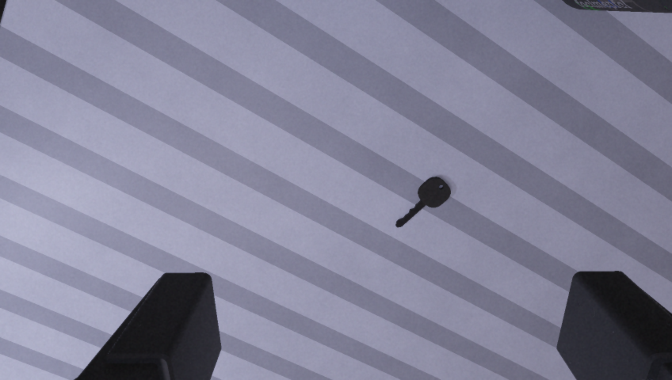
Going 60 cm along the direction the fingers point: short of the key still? no
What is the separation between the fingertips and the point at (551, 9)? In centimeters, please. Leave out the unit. 28.8
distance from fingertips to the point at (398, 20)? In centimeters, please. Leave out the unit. 25.2
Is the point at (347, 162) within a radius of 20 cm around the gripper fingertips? no
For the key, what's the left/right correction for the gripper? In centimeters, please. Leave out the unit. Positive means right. +6.1
